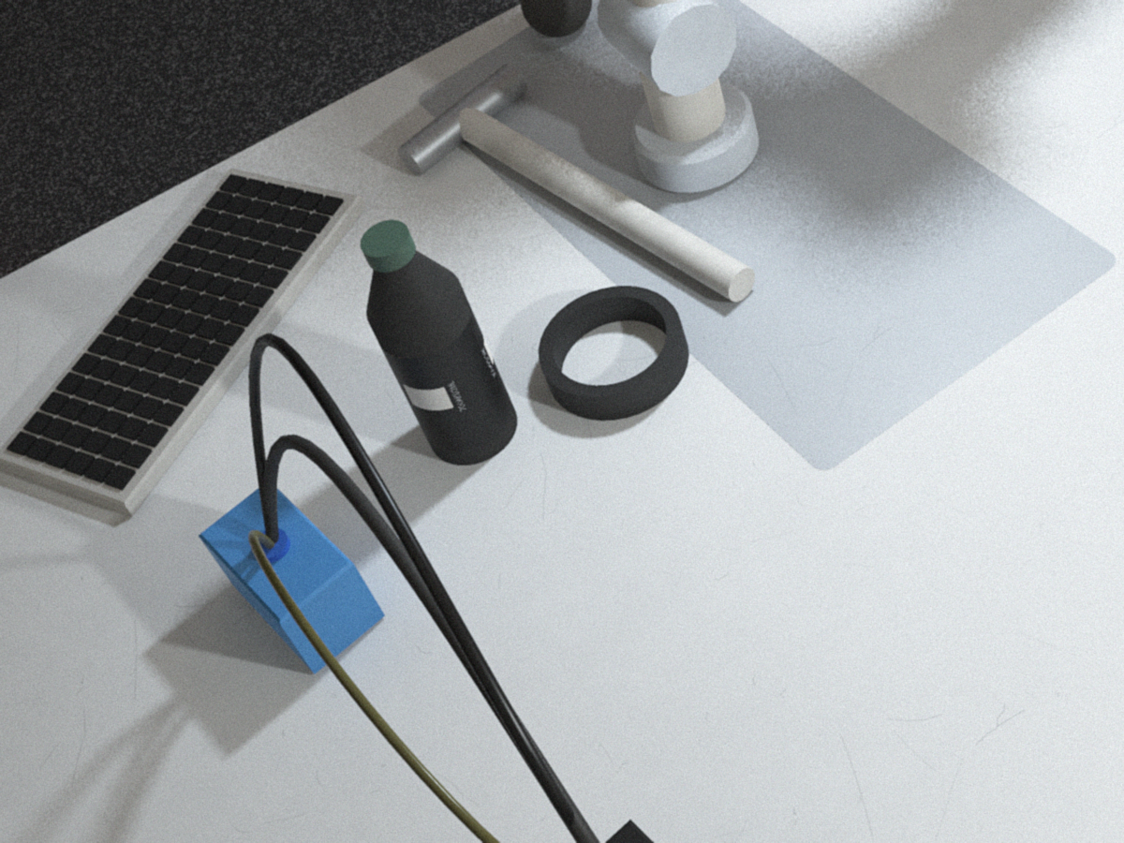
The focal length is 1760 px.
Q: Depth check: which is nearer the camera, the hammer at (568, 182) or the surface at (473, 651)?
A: The surface at (473, 651).
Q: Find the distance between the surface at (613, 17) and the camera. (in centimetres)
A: 117.7 cm.
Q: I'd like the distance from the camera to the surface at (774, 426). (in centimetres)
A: 109.5 cm.
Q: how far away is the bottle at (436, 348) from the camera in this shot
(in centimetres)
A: 105.5 cm.
